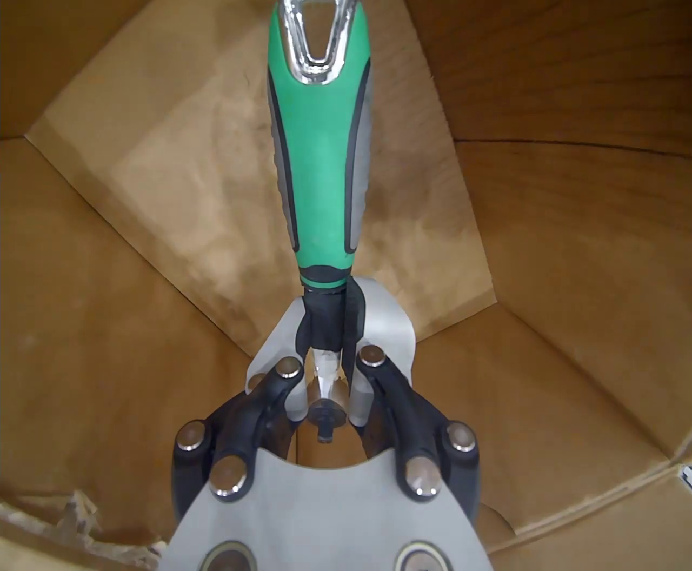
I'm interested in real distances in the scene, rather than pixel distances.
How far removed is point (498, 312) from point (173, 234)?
27.6cm

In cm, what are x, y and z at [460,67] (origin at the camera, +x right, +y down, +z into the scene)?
(5.9, -11.0, 12.4)

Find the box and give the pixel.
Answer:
(567, 243)

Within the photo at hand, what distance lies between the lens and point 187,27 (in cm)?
12.2

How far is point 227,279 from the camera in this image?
0.203 meters

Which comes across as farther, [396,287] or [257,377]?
[396,287]

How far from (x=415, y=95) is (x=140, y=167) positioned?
0.175 m

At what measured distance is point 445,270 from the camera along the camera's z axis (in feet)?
0.745

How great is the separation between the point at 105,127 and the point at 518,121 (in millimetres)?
219

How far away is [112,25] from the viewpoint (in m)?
0.110

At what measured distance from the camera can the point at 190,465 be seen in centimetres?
6.3

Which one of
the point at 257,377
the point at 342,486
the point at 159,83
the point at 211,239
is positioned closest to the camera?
the point at 342,486

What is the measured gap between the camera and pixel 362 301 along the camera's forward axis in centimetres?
10.1

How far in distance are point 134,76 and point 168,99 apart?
20 millimetres

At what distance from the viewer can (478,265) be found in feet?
0.745

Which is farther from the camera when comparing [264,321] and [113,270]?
[264,321]

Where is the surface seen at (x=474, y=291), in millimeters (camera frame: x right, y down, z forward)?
(121, 6, 241)

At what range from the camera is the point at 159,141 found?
14.8cm
